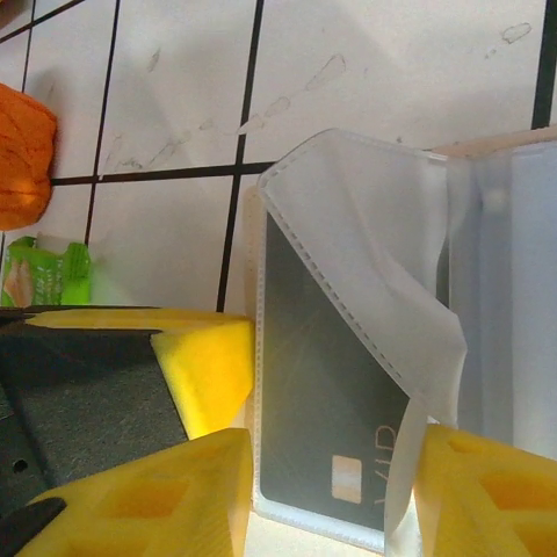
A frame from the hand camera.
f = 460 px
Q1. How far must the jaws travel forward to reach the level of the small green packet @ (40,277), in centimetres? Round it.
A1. Approx. 12 centimetres.

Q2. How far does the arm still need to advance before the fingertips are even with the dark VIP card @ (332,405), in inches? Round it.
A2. About 1 inch.

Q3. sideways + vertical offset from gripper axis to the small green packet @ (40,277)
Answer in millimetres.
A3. Move 135 millimetres to the left and 21 millimetres down.

